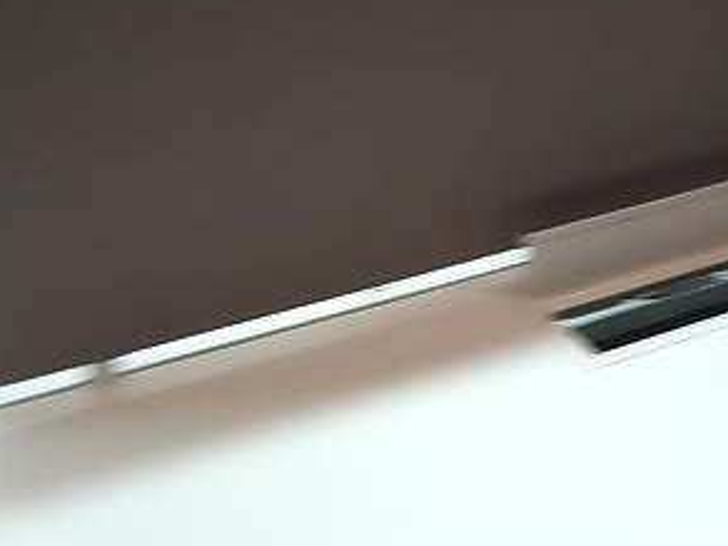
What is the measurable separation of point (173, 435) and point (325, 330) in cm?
15.0

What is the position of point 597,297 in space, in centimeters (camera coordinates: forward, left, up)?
(86.9, -18.1, -2.0)

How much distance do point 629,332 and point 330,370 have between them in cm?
22.2

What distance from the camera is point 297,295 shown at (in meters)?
0.822

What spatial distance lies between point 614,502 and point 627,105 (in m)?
0.324

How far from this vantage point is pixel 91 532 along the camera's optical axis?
68.3 centimetres

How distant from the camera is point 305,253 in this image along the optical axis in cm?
80.5

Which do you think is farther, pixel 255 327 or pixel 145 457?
pixel 255 327

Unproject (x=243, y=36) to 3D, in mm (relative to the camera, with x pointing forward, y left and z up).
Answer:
(704, 73, 145)

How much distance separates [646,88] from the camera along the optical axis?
0.846m

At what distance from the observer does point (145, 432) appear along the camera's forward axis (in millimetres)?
761

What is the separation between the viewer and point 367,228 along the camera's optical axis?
32.05 inches

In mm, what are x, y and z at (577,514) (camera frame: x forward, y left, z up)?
(661, -126, -143)

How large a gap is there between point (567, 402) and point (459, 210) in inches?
6.67

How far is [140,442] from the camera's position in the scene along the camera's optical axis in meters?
0.751

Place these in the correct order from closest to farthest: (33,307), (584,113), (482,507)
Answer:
1. (482,507)
2. (33,307)
3. (584,113)

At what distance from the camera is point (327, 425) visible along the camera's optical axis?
0.753 metres

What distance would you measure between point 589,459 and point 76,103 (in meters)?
0.379

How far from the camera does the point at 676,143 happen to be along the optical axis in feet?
2.906

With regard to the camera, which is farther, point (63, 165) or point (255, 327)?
point (255, 327)

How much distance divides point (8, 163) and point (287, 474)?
24.9 centimetres

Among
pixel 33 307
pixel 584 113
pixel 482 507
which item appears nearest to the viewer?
pixel 482 507

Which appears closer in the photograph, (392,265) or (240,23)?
(240,23)
